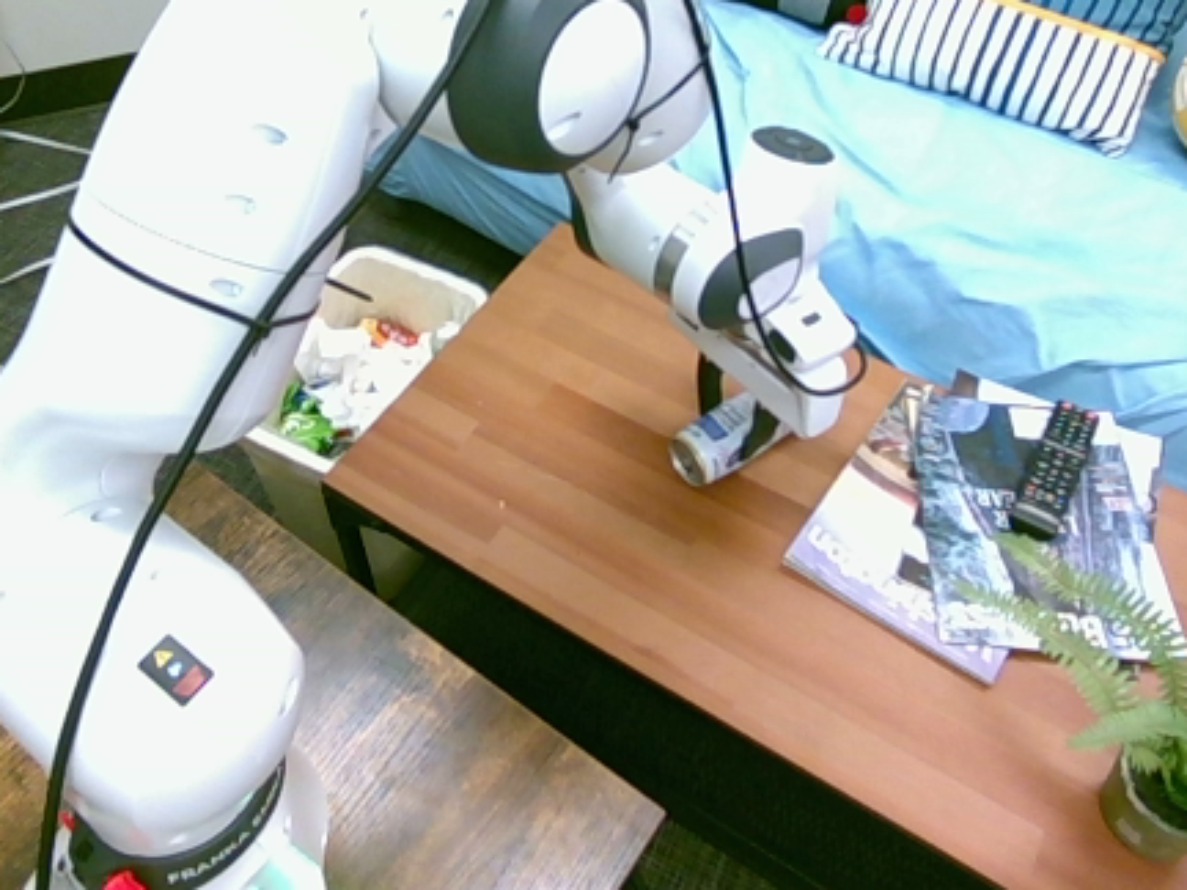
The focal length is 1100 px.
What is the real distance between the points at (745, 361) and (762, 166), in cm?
21.6
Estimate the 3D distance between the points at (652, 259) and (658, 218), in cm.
3.2
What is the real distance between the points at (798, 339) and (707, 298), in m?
0.128
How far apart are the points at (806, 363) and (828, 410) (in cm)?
6.3
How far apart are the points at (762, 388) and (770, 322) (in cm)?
8.9
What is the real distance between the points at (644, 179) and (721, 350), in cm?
22.3
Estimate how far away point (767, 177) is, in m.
0.840
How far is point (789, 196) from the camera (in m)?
0.841
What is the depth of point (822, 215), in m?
0.873
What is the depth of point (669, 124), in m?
0.632
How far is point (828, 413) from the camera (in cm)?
94.1
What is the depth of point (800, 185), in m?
0.843
